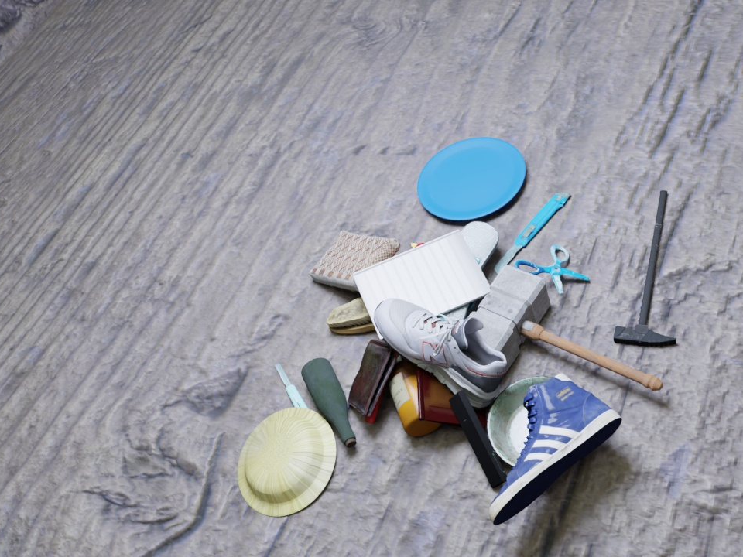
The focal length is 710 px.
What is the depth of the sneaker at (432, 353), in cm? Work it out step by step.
Edge pixels: (380, 302), (501, 390)
Actual size across the view ~ 23.3 cm
Size in the image = sqrt((501 - 380)**2 + (390 - 302)**2) = 150 px
Depth = focal length * actual size / size in the image = 710 * 23.3 / 150 = 110.3 cm
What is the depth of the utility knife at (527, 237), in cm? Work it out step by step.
Edge pixels: (566, 192), (494, 269)
Actual size across the view ~ 19.7 cm
Size in the image = sqrt((566 - 494)**2 + (269 - 192)**2) = 105 px
Depth = focal length * actual size / size in the image = 710 * 19.7 / 105 = 133.2 cm
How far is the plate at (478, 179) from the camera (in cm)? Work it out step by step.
Edge pixels: (418, 178), (525, 178)
Actual size across the view ~ 21.7 cm
Size in the image = 525 - 418 = 107 px
Depth = focal length * actual size / size in the image = 710 * 21.7 / 107 = 144.0 cm
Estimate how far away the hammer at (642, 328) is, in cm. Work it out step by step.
Edge pixels: (662, 190), (670, 345)
Actual size across the view ~ 26.6 cm
Size in the image = sqrt((670 - 662)**2 + (345 - 190)**2) = 155 px
Depth = focal length * actual size / size in the image = 710 * 26.6 / 155 = 121.8 cm
